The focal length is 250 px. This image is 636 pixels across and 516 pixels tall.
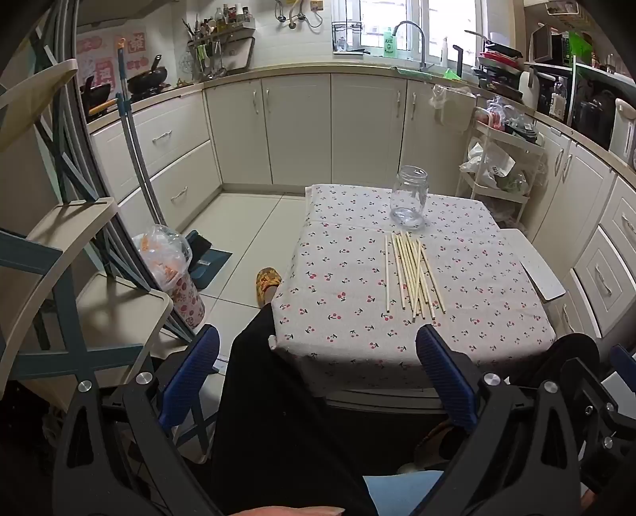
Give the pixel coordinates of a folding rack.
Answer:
[80,258]

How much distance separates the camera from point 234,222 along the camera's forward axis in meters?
1.33

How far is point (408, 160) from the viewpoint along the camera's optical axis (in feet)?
3.89

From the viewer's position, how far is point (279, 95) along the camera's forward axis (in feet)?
3.56

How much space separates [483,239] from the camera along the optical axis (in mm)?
501

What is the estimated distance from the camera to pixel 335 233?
52.5cm

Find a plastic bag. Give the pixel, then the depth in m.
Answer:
[175, 274], 0.680 m

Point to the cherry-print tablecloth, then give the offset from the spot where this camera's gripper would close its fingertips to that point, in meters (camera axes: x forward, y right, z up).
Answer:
(346, 318), offset (0.235, 0.046, -0.056)

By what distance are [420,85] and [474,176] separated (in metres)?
0.52

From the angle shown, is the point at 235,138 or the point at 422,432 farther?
the point at 235,138

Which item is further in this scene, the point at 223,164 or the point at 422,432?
the point at 223,164

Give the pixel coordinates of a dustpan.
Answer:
[207, 258]

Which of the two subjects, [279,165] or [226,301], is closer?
[226,301]

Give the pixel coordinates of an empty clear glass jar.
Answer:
[410, 197]

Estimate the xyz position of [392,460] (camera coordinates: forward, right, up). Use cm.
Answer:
(48.4, 21.3, -56.4)

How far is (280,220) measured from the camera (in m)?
1.33

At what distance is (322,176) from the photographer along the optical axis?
1388 millimetres

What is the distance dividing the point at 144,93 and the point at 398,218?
1493mm

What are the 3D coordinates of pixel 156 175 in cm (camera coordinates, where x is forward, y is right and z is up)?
(95.7, -77.7, 40.3)

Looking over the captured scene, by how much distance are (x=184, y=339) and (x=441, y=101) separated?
4.204 ft

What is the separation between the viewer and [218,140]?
4.377 feet

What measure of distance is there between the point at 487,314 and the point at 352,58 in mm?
1730
